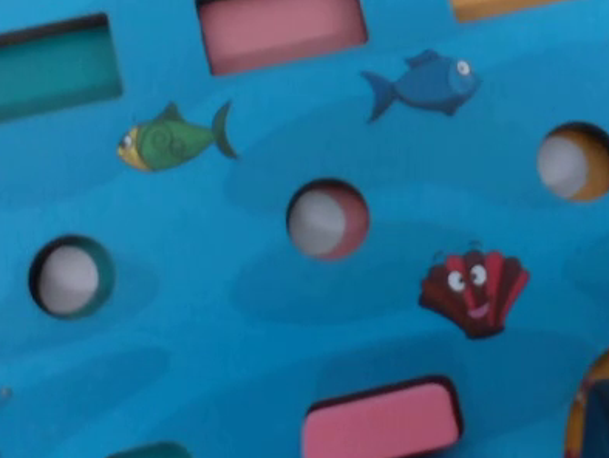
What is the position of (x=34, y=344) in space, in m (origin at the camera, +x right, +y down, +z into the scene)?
(-0.045, 0.019, 0.161)

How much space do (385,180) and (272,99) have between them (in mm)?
24

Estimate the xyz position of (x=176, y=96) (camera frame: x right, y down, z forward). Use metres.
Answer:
(-0.022, -0.023, 0.166)

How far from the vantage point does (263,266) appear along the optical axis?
160 mm

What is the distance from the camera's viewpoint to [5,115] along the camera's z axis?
174 millimetres

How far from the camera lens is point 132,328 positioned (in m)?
0.160

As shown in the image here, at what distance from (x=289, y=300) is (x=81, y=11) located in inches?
2.51

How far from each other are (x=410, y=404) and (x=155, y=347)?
4.4 cm

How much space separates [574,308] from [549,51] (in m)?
0.045

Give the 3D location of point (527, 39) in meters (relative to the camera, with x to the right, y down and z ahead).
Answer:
(0.039, -0.033, 0.163)

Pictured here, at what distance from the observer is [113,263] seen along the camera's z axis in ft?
0.530

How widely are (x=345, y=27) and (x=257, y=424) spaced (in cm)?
7.2

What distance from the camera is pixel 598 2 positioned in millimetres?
163

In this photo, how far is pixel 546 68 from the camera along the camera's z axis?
16.2 centimetres

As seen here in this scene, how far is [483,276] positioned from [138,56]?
71mm

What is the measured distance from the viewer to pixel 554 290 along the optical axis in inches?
6.11

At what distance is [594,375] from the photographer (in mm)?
152

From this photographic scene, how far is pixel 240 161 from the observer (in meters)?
0.163
